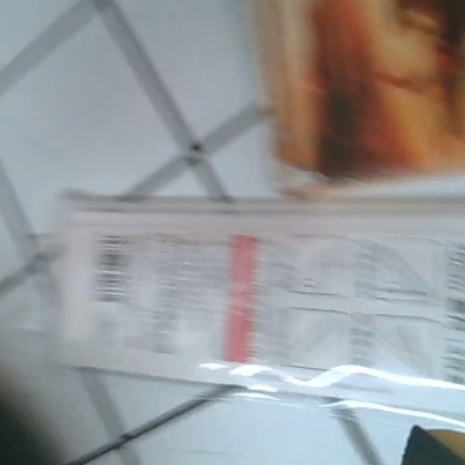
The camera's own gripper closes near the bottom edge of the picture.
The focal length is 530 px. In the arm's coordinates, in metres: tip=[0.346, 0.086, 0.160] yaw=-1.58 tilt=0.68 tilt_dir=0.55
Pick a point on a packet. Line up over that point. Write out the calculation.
Packet: pixel (318, 309)
Spot straight below the gripper: (300, 377)
Error right in the picture ≈ 0.009 m
Error up in the picture ≈ 0.027 m
Picture right, in the arm's axes = (cos(yaw), sin(yaw)) = (cos(-1.58), sin(-1.58)) = (-0.009, -1.000)
Picture up, in the arm's axes = (-sin(yaw), cos(yaw)) = (1.000, -0.009)
Move = error right · picture right + error up · picture up = 0.009 · (-0.009, -1.000) + 0.027 · (1.000, -0.009) = (0.027, -0.009) m
Goal = tip + move = (0.346, 0.086) + (0.027, -0.009) = (0.373, 0.077) m
Distance to move = √(0.027² + (-0.009)²) = 0.028 m
Lined up already (within 0.02 m)? 0.028 ≥ 0.02, so no
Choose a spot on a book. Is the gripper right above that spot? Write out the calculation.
Book: pixel (426, 58)
Spot straight below the gripper: (300, 377)
Error right in the picture ≈ 0.054 m
Error up in the picture ≈ 0.118 m
Picture right, in the arm's axes = (cos(yaw), sin(yaw)) = (cos(-1.58), sin(-1.58)) = (-0.009, -1.000)
Picture up, in the arm's axes = (-sin(yaw), cos(yaw)) = (1.000, -0.009)
Move = error right · picture right + error up · picture up = 0.054 · (-0.009, -1.000) + 0.118 · (1.000, -0.009) = (0.118, -0.055) m
Goal = tip + move = (0.346, 0.086) + (0.118, -0.055) = (0.464, 0.031) m
Distance to move = √(0.118² + (-0.055)²) = 0.130 m
Lined up (within 0.02 m)? 0.130 ≥ 0.02, so no
